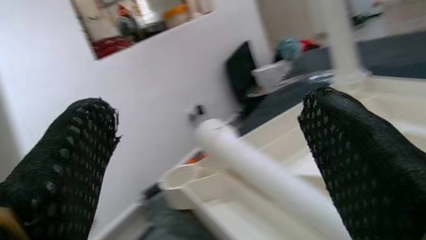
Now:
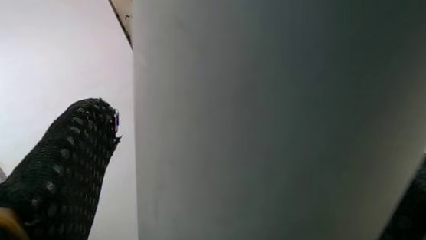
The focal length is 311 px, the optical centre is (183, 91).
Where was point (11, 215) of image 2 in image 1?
on the gripper
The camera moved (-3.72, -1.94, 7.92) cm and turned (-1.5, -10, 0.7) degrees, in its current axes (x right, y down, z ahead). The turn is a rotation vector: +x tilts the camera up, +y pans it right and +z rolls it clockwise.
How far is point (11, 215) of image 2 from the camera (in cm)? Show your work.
In image 1: it moves with the camera, so can't triangulate
Depth ≈ 5.5 cm
